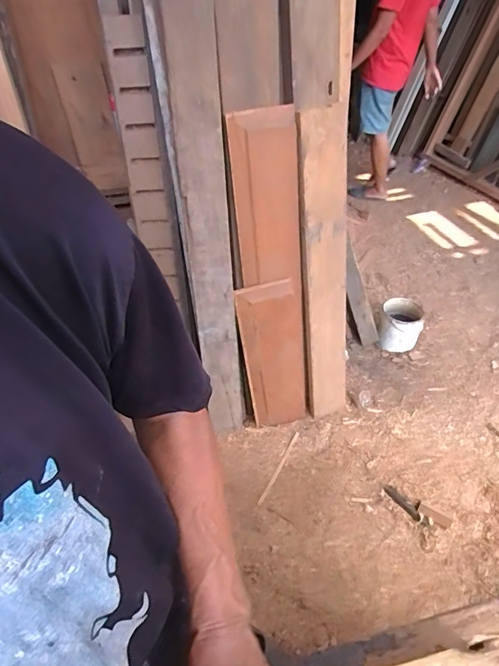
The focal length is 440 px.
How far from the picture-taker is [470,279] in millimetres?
2362

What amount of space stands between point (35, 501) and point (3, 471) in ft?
0.09

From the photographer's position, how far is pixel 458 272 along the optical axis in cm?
246.6

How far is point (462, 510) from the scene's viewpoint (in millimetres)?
1335

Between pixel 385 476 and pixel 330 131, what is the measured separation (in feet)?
3.55

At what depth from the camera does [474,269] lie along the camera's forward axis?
244.8cm

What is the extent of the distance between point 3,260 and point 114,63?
1.13m

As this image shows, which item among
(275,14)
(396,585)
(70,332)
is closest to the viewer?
(70,332)

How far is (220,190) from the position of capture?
1117 millimetres

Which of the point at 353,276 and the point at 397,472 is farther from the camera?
the point at 353,276

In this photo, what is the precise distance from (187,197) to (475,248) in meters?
2.06

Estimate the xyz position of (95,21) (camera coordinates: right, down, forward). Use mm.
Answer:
(-462, -932, 1306)

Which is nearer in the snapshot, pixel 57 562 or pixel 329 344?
pixel 57 562

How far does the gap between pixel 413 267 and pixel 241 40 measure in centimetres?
167.6

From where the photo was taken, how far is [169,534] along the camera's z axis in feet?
1.30

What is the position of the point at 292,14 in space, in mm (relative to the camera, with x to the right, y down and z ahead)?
(101, -742, 1018)

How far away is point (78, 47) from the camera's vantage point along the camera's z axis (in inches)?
52.48

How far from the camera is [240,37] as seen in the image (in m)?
1.03

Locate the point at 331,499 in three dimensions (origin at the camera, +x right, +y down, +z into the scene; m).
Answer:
(0.268, 0.541, 1.419)

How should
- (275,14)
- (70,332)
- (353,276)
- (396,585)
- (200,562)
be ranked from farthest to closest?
(353,276) > (396,585) > (275,14) > (200,562) > (70,332)

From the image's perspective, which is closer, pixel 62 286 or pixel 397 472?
pixel 62 286

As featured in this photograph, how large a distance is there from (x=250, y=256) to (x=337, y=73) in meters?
0.52

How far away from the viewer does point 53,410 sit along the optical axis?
22.9 cm
